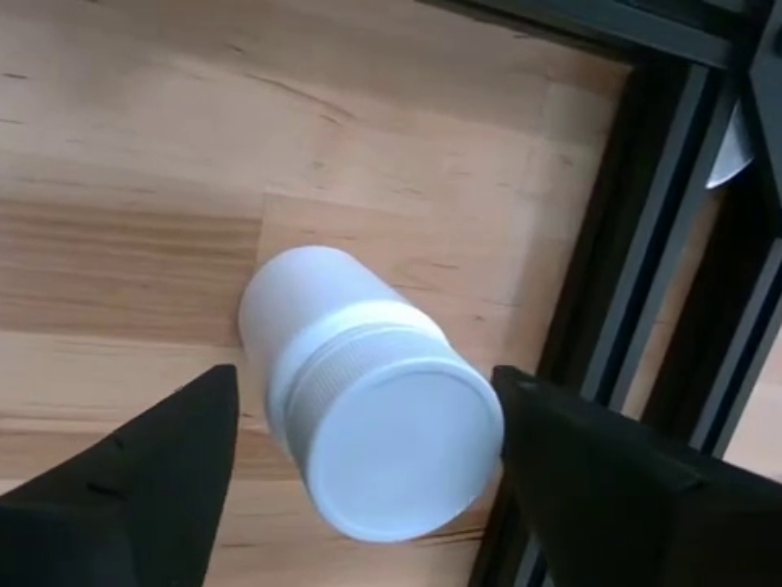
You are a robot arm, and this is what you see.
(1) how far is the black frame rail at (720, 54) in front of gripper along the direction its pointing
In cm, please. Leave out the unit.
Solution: 7.0
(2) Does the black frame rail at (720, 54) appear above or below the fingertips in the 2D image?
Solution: above
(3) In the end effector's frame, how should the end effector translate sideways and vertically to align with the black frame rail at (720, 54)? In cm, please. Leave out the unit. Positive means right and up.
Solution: +10.4, +6.8
